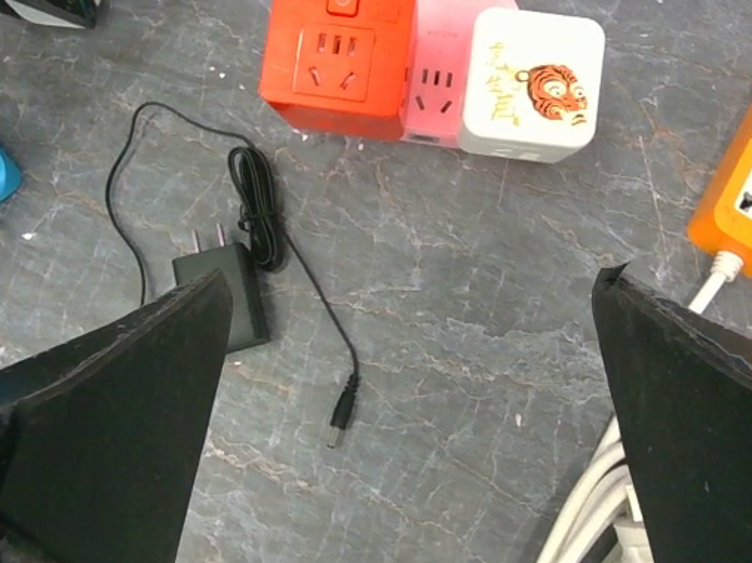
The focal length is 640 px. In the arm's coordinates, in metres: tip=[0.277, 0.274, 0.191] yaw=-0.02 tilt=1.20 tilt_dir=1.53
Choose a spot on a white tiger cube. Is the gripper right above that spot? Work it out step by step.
White tiger cube: pixel (537, 61)
Spot straight below the gripper: (395, 357)
Offset right in the image ≈ 0.058 m
Offset up in the image ≈ 0.113 m
Image right, in the arm's axes = (cos(yaw), sin(yaw)) = (cos(-0.02), sin(-0.02)) = (1.000, -0.020)
Image up, in the arm's axes = (-sin(yaw), cos(yaw)) = (0.020, 1.000)
Move = offset right * image right + offset up * image up = 0.058 * (1.000, -0.020) + 0.113 * (0.020, 1.000) = (0.060, 0.112) m
Target = tip + move = (0.277, 0.274) + (0.060, 0.112) = (0.337, 0.386) m
Length of the move = sqrt(0.060^2 + 0.112^2) = 0.127 m
Lined up (within 0.02 m)? 0.127 >= 0.02, so no
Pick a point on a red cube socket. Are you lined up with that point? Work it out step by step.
Red cube socket: pixel (344, 14)
Spot straight below the gripper: (395, 357)
Offset right in the image ≈ -0.024 m
Offset up in the image ≈ 0.129 m
Image right, in the arm's axes = (cos(yaw), sin(yaw)) = (cos(-0.02), sin(-0.02)) = (1.000, -0.020)
Image up, in the arm's axes = (-sin(yaw), cos(yaw)) = (0.020, 1.000)
Move = offset right * image right + offset up * image up = -0.024 * (1.000, -0.020) + 0.129 * (0.020, 1.000) = (-0.021, 0.129) m
Target = tip + move = (0.277, 0.274) + (-0.021, 0.129) = (0.256, 0.403) m
Length of the move = sqrt((-0.021)^2 + 0.129^2) = 0.131 m
Lined up (within 0.02 m)? 0.131 >= 0.02, so no
